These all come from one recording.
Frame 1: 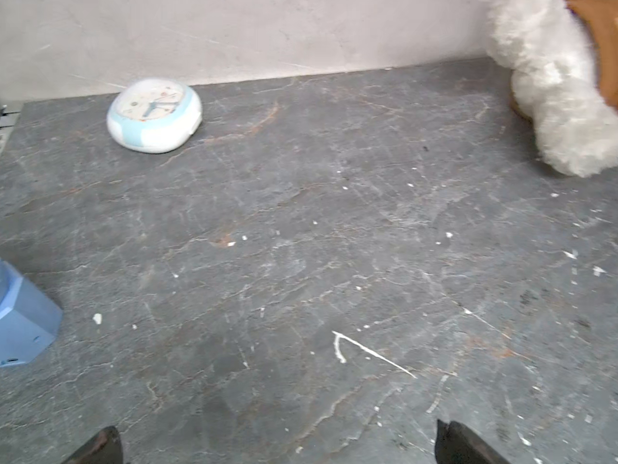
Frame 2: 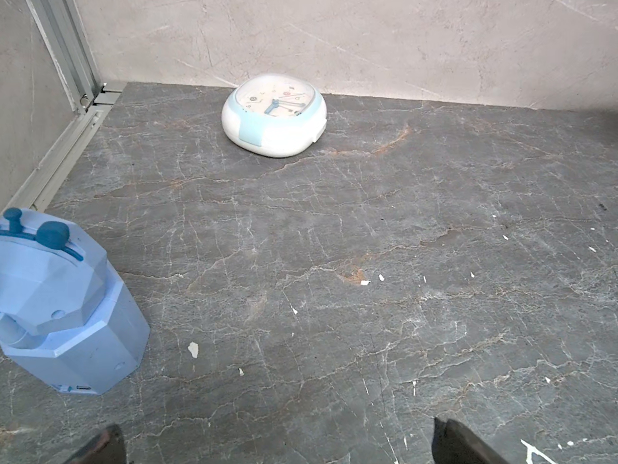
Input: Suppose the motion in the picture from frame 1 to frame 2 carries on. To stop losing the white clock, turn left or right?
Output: right
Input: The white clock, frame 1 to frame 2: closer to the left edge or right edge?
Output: right edge
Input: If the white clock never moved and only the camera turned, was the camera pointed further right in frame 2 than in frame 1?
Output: no
